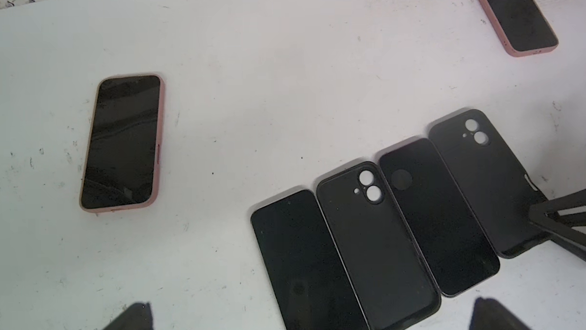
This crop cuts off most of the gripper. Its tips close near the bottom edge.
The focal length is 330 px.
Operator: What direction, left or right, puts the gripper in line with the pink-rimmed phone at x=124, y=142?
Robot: Left, I think.
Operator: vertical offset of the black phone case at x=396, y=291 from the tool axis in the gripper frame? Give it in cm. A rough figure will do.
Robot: The up/down move of the end effector in its own frame that lines it up with the black phone case at x=396, y=291 is 18 cm down.
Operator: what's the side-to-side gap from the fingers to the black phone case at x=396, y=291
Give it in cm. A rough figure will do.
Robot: It comes to 8 cm right.
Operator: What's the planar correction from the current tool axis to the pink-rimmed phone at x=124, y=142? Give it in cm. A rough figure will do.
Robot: The gripper should go 21 cm left and 8 cm down.
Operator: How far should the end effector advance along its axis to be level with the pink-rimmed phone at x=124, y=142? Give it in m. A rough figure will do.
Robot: 0.25 m.
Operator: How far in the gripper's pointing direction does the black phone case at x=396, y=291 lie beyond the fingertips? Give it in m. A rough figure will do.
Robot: 0.15 m in the pointing direction.
